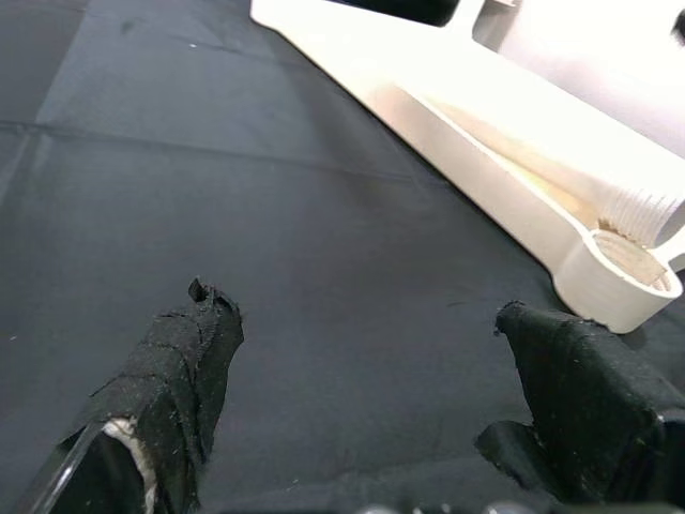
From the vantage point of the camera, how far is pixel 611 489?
6.6 cm

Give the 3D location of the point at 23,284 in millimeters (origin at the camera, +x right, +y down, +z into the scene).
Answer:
(-118, 11, 157)

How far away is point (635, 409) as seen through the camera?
63 mm

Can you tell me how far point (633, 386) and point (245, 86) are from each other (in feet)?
1.17

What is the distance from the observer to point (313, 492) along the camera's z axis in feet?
0.44

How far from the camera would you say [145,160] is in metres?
0.24

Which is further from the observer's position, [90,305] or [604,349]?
[90,305]

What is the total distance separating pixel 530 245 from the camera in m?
0.29

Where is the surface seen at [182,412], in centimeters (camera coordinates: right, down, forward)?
(-2.6, 2.5, 6.9)

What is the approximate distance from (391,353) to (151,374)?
0.436ft

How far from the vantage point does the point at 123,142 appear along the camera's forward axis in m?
0.24

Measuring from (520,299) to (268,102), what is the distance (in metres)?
0.24

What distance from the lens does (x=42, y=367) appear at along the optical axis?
0.452ft

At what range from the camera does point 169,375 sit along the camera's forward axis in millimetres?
66

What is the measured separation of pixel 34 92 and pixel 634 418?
1.030 feet

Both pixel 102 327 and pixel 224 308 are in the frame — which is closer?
pixel 224 308

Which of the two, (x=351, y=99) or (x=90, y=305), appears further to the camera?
(x=351, y=99)

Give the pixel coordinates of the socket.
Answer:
[626, 262]
